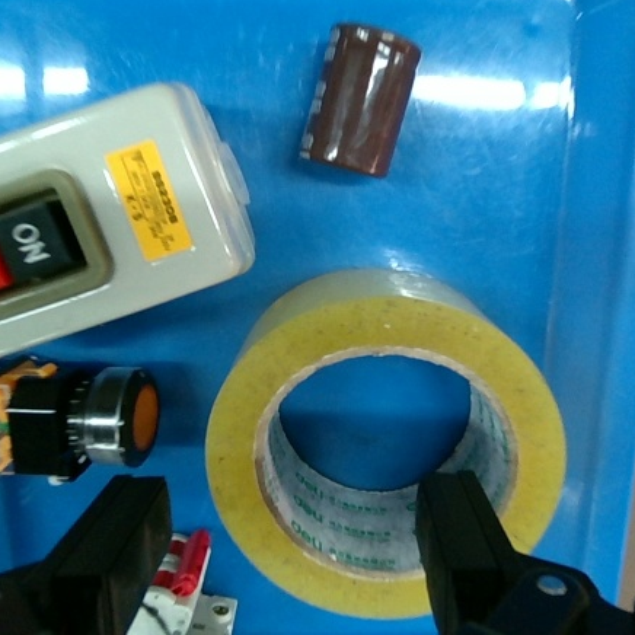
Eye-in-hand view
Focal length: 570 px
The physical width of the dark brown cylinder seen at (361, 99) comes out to 3 cm.
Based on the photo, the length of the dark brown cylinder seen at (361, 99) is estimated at 4 cm.
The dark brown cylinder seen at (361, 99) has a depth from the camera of 17 cm.
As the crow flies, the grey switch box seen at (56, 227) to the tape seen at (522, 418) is 14 cm.
